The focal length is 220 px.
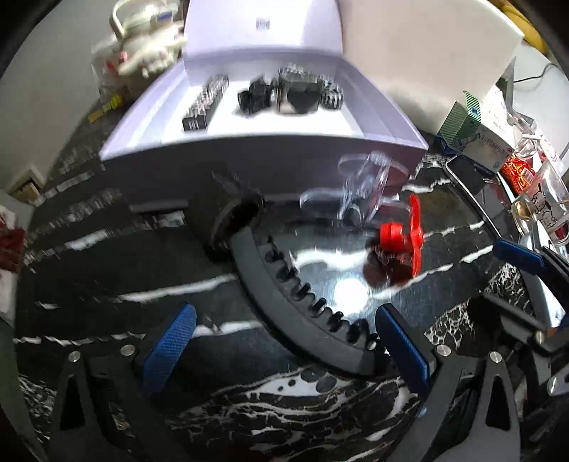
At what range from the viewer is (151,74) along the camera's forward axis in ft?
0.598

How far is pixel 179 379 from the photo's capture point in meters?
0.097

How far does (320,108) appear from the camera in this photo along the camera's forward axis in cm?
22.1

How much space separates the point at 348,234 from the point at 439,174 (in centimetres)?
15.5

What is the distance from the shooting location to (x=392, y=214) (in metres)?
0.159

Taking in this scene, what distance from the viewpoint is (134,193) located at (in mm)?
130

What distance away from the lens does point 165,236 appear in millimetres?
138

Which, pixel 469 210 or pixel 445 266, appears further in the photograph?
pixel 469 210

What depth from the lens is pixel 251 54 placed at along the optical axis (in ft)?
0.683

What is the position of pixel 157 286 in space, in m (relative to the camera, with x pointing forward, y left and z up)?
(0.121, 0.081, -0.029)

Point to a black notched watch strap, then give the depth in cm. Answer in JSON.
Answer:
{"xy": [285, 284], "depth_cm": 11.4}

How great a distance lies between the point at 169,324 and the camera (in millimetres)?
81

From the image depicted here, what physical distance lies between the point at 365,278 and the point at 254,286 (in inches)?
2.84

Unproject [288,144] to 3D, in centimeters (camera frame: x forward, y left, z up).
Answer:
(11.3, -0.3, 5.3)

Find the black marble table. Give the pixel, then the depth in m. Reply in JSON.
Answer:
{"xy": [107, 270], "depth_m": 0.122}

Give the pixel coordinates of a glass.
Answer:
[544, 199]

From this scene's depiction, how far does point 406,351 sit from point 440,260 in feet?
0.353

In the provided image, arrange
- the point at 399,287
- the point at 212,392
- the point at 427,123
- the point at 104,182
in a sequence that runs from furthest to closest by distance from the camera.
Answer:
the point at 427,123 > the point at 104,182 > the point at 399,287 > the point at 212,392

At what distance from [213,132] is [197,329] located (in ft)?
0.577

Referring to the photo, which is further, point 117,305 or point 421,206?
point 421,206
